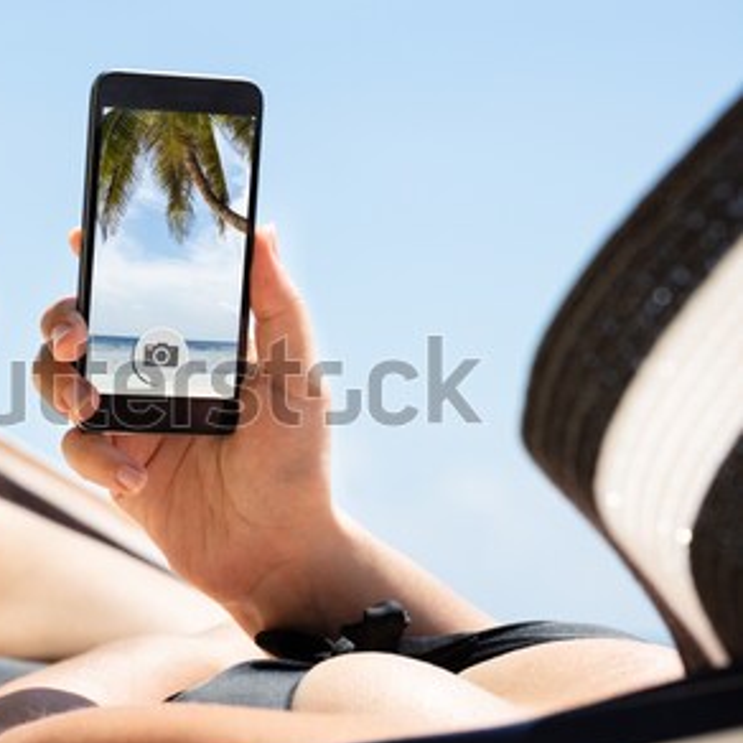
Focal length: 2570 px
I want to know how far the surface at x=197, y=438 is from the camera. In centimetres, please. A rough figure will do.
108 cm
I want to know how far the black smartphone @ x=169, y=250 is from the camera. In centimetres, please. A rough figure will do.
102 cm
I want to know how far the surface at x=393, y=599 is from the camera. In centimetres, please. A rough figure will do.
106 cm
